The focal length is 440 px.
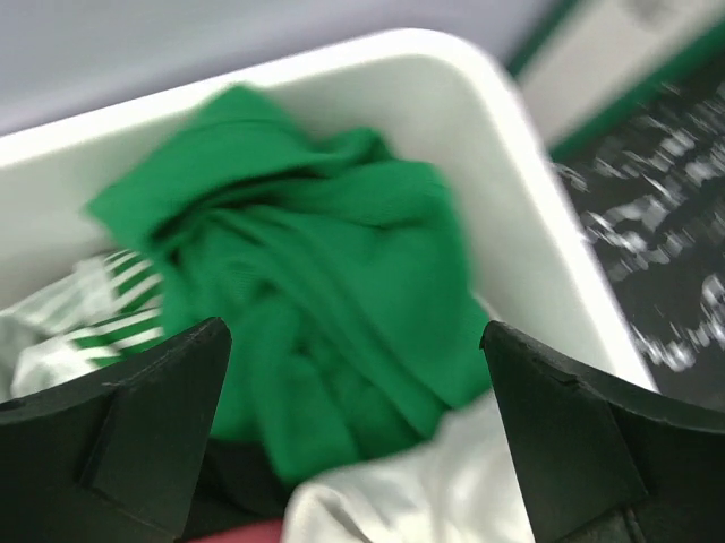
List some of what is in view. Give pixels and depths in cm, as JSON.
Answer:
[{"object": "white basket", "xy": [374, 51], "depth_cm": 18.8}]

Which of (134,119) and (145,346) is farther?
(145,346)

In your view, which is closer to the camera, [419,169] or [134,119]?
[134,119]

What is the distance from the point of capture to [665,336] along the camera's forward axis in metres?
0.384

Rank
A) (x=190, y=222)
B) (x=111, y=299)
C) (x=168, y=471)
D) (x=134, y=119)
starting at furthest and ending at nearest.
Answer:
(x=111, y=299)
(x=190, y=222)
(x=134, y=119)
(x=168, y=471)

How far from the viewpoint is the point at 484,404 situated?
0.191m

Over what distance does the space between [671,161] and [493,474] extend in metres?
0.400

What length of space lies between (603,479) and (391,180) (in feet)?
0.474

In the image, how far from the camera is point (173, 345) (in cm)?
11.8

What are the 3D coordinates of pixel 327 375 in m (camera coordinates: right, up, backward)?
(-0.016, -0.043, -0.190)

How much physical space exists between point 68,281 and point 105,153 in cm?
7.7

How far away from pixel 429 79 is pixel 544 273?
105 millimetres

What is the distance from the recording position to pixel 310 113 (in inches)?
8.00

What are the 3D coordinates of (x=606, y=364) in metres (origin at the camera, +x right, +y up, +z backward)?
(0.106, -0.039, -0.191)

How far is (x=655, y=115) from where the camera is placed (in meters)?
0.428

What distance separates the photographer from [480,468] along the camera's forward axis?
16.9 centimetres

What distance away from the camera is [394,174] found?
0.645ft

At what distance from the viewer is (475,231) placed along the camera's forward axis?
0.789 feet
